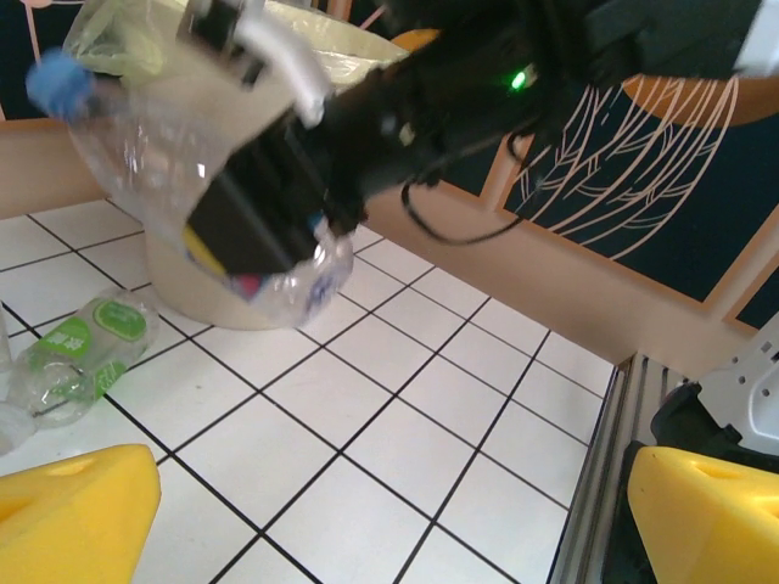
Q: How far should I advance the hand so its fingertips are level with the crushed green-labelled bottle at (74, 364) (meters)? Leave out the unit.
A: 0.237
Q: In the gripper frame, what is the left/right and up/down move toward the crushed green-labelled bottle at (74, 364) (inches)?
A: 9.6 to the left / 5.5 down
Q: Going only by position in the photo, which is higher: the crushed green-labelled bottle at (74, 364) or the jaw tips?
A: the crushed green-labelled bottle at (74, 364)
